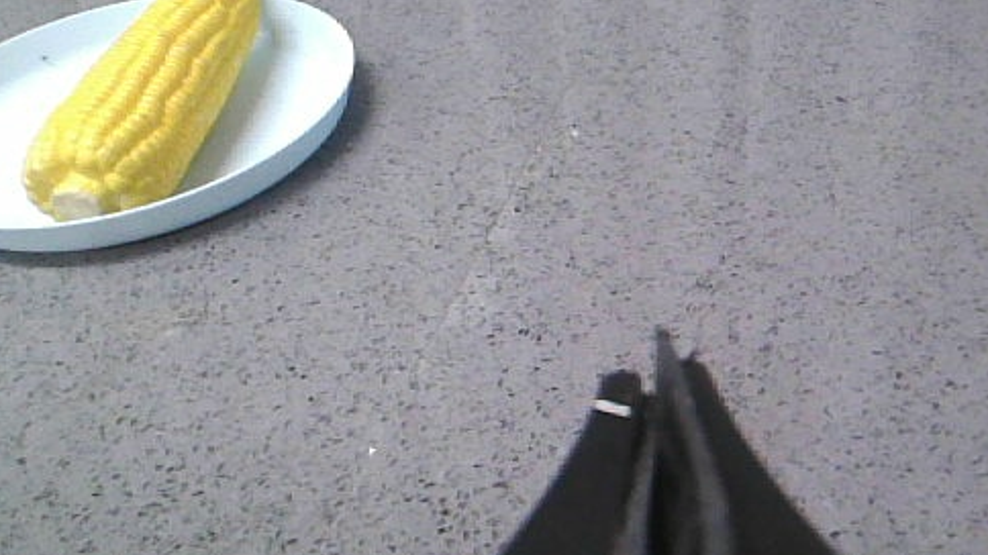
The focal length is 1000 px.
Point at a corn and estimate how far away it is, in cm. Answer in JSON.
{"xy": [119, 143], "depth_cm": 36.6}
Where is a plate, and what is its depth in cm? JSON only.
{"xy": [286, 103], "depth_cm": 45.0}
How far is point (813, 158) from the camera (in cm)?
40.8
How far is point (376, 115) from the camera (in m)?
0.45
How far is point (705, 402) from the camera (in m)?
0.10
